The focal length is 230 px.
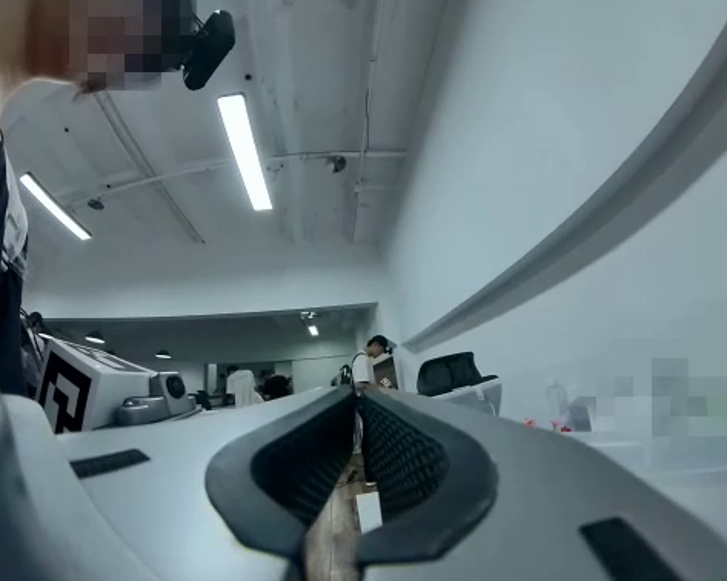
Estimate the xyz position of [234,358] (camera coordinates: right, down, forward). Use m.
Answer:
(-2.520, 1.370, 4.145)

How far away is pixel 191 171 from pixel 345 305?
96.36 inches

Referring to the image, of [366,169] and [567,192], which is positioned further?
[366,169]

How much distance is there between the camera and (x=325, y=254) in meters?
3.46

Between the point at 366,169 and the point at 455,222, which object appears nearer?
the point at 455,222

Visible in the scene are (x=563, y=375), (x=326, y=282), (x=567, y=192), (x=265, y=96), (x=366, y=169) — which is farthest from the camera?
(x=326, y=282)

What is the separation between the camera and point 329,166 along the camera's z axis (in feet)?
6.28

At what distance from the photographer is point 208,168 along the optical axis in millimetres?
1798

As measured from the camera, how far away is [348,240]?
3581 millimetres

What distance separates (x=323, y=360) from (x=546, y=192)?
421.5 cm

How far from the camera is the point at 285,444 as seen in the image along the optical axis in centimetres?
6.5

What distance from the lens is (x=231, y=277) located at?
317.3cm

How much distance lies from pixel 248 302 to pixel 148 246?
2.25 meters

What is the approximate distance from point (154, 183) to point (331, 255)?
257.6cm

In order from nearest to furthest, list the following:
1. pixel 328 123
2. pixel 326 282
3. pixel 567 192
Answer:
pixel 567 192
pixel 328 123
pixel 326 282

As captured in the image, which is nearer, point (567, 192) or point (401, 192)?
point (567, 192)

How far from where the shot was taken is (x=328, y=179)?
2.53 meters

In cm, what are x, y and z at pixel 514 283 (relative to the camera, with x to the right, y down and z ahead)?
(86.7, -3.1, 120.8)

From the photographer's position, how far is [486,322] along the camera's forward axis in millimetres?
1501

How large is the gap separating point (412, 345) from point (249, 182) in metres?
2.62

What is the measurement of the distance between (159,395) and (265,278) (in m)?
3.38

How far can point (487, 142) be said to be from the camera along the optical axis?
3.340 feet

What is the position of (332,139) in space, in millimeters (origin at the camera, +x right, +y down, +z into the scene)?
(-313, -1554, 2097)
